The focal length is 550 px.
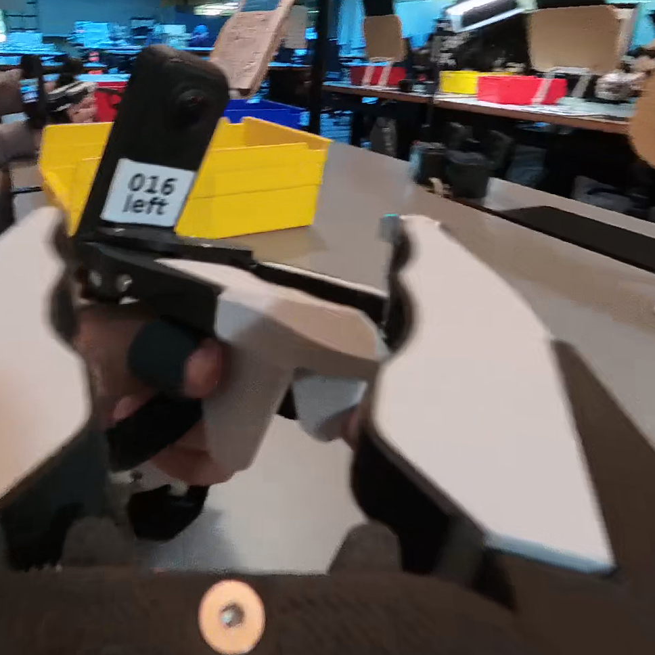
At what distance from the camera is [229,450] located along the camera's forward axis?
175 millimetres

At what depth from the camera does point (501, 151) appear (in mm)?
829

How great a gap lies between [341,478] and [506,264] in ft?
1.211

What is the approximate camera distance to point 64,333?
9.3 cm

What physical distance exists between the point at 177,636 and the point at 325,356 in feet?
0.331

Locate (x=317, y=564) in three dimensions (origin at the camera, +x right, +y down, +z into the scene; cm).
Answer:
(-0.8, 9.7, 25.1)

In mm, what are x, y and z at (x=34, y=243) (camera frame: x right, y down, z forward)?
(-59, -17, 100)

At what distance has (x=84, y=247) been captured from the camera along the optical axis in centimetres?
19.7

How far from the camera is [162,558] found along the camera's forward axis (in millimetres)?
241

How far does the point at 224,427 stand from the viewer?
6.91 inches

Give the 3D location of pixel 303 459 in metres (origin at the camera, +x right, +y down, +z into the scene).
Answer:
(-0.016, 0.067, 0.304)

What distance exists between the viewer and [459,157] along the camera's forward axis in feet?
2.727

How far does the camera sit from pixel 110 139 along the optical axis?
8.77 inches

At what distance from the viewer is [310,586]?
5.8 centimetres
